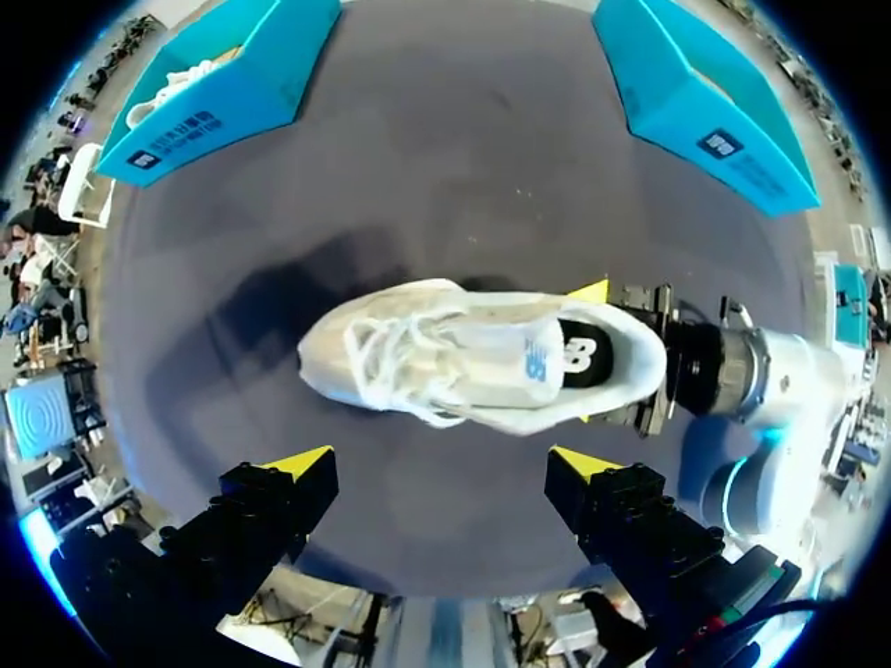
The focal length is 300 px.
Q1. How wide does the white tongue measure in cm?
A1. Approx. 6.8 cm

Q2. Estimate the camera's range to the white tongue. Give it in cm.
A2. Approx. 18.0 cm

